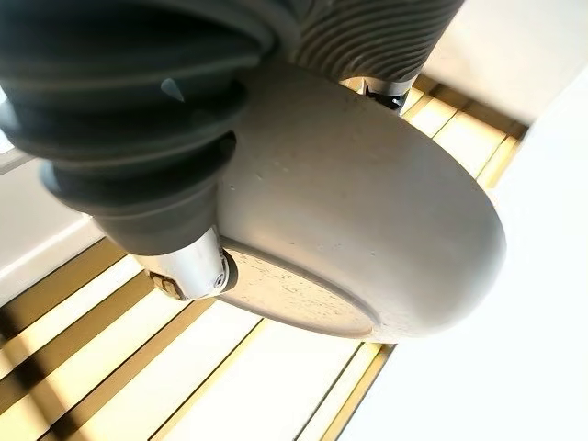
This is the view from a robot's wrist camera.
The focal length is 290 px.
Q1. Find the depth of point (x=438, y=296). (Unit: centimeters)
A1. Point (x=438, y=296) sits about 9.6 cm away.

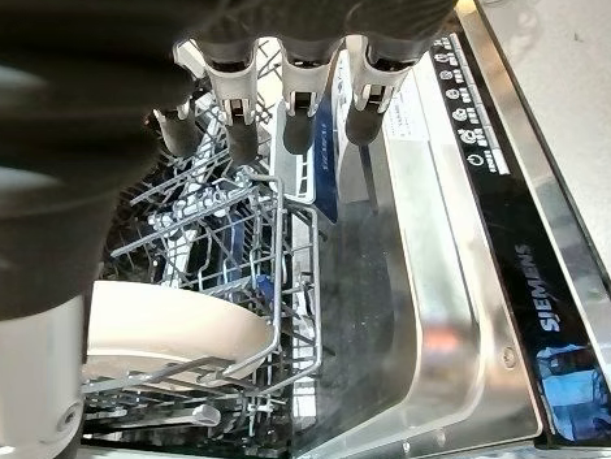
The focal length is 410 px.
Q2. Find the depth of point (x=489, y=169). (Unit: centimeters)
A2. Point (x=489, y=169) sits about 23.0 cm away.

